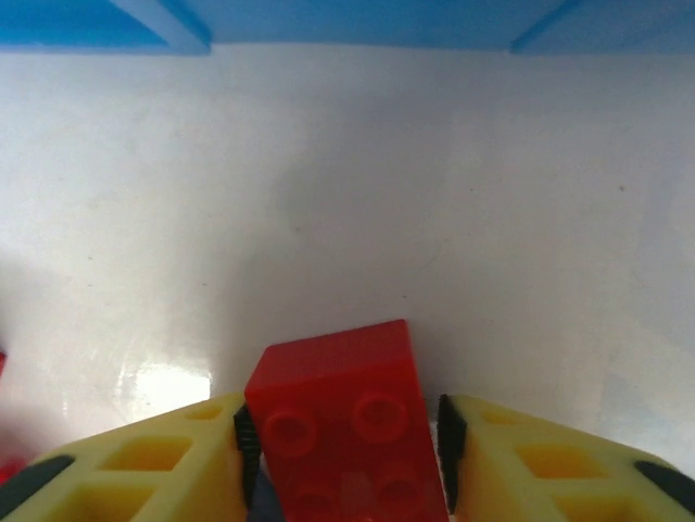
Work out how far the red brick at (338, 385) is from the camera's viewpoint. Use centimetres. About 7.3 centimetres.
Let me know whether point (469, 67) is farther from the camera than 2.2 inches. Yes.
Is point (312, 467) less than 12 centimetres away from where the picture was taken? Yes.
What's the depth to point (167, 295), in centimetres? About 9.3 centimetres.
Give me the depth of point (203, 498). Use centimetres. About 6.4 centimetres.
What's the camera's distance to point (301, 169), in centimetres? About 8.5 centimetres.
